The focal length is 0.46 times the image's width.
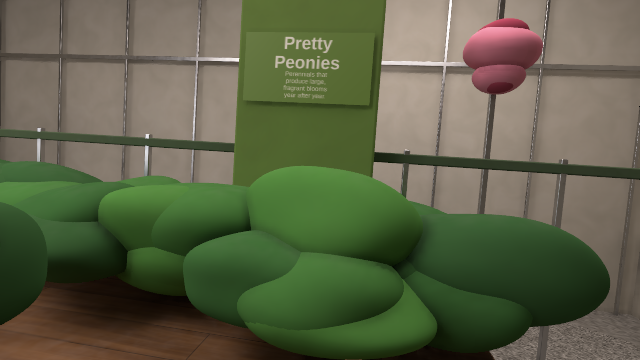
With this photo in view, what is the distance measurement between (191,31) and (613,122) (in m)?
5.025

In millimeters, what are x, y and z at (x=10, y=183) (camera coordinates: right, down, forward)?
(-1194, 14, 1184)

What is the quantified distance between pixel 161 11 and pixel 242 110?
3.557 metres

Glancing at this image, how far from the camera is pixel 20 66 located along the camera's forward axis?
435.2cm

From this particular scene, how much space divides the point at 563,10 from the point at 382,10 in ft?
10.643

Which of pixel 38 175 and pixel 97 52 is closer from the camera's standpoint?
pixel 38 175

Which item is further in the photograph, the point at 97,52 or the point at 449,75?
the point at 97,52

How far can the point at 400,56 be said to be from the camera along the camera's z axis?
3589mm

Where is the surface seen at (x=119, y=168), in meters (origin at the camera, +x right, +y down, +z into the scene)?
(-2.742, -0.157, 4.197)

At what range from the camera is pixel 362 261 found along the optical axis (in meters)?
0.756

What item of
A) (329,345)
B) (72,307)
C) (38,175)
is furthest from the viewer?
(38,175)

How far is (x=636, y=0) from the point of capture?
3216 mm

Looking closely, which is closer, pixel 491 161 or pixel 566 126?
pixel 491 161

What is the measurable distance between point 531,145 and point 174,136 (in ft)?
14.123

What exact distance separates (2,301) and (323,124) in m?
1.188

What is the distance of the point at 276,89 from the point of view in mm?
1443

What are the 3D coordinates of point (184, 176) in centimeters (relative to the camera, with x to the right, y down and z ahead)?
(-179.3, -4.6, 406.1)

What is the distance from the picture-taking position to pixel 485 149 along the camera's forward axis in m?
1.659

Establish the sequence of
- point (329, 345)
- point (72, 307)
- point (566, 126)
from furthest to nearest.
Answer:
1. point (566, 126)
2. point (72, 307)
3. point (329, 345)

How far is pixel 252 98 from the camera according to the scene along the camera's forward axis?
4.799ft

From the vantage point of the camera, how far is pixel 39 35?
4.284 metres

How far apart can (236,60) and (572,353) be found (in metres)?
4.452

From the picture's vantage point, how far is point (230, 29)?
387.6 centimetres
